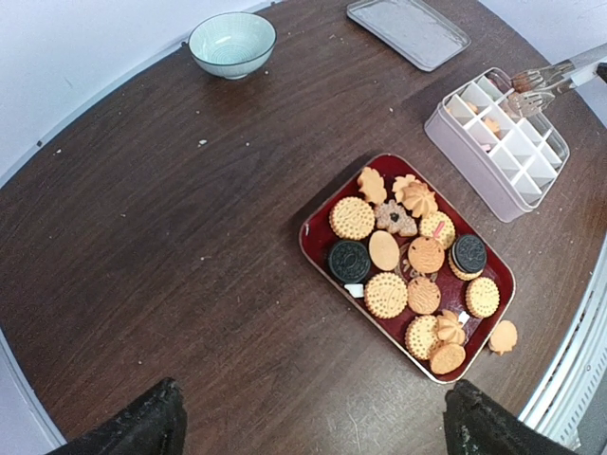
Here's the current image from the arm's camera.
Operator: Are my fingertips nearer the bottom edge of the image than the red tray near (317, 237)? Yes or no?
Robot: yes
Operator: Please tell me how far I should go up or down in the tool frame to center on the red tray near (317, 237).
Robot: down by 5.2 cm
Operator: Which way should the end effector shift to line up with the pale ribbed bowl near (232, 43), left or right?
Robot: left
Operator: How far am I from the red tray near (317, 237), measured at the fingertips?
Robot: about 25.0 cm
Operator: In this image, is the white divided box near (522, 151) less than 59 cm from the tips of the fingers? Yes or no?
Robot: yes
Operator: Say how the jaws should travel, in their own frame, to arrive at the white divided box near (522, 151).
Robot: right by 28.4 cm, up by 4.5 cm and forward by 31.9 cm
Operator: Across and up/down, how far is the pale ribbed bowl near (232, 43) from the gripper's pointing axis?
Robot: left by 11.3 cm and up by 17.5 cm
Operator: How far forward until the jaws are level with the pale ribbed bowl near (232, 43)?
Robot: about 38.7 cm
